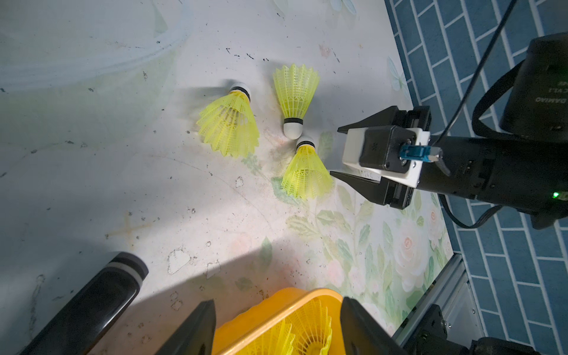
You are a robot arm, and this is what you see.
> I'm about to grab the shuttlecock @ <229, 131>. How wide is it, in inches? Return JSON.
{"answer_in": 2.2}
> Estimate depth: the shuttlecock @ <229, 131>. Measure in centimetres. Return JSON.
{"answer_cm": 22.4}
